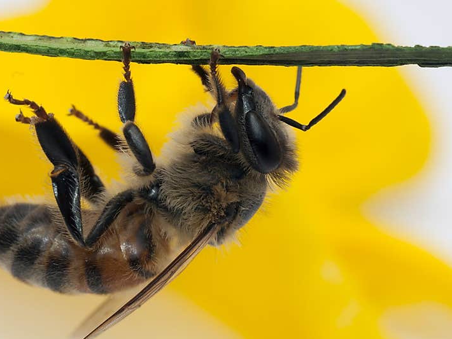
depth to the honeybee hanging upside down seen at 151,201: 0.044 m
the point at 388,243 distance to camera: 0.055 m
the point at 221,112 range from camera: 0.042 m
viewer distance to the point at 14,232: 0.044 m
